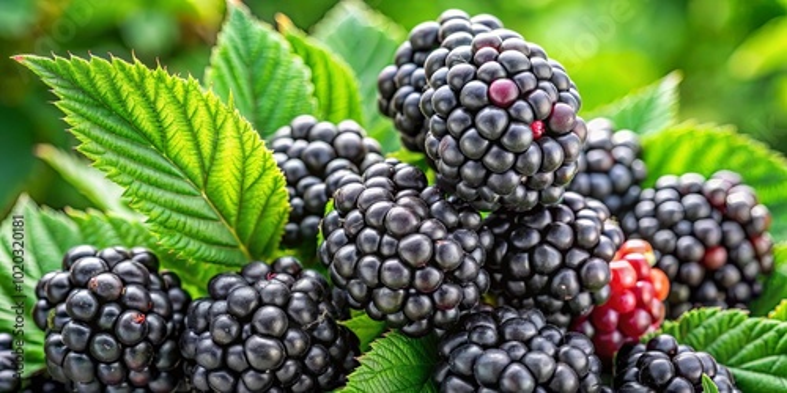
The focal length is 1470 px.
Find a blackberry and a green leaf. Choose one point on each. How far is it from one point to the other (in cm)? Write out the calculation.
Blackberry: at (501, 121), depth ≈ 18.9 cm
Green leaf: at (175, 156), depth ≈ 20.5 cm
Difference in the image plane ≈ 4.4 cm
Depth difference = 20.5 - 18.9 = 1.6 cm
Distance = √(difference in the image plane² + depth difference²) = √(4.4² + 1.6²) = 4.7 cm
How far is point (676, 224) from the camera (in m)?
0.226
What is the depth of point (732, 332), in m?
0.211
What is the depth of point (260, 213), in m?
0.211
